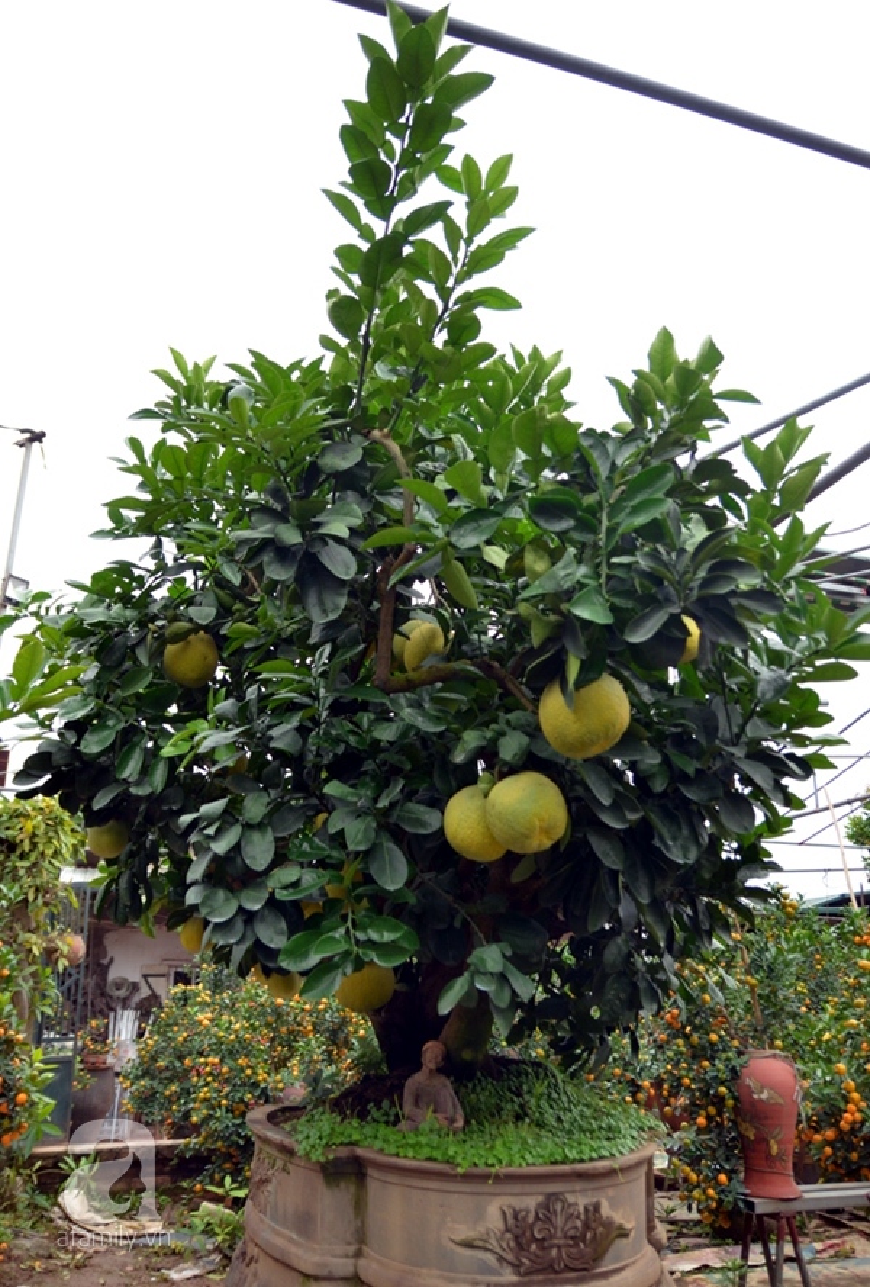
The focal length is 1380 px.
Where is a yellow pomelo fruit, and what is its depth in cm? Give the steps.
Location: (585, 717)
Endpoints: (541, 732), (627, 704)
Apparent size = sqrt((627 - 541)^2 + (732 - 704)^2) = 90 px
Real size: about 14.1 cm
Depth = focal length * real size / apparent size = 1380 * 14.1 / 90 = 216.2 cm
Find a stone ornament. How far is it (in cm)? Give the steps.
Location: (551, 1236)
Endpoints: (458, 1245), (632, 1228)
Apparent size = sqrt((632 - 458)^2 + (1245 - 1228)^2) = 175 px
Real size: about 31.8 cm
Depth = focal length * real size / apparent size = 1380 * 31.8 / 175 = 250.8 cm
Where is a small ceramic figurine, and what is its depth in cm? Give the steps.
Location: (431, 1094)
Endpoints: (431, 1042), (431, 1116)
Apparent size = 1116 - 1042 = 74 px
Real size: about 14.8 cm
Depth = focal length * real size / apparent size = 1380 * 14.8 / 74 = 276.0 cm
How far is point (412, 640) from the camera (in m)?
2.710
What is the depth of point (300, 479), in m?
2.507
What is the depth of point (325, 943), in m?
2.325
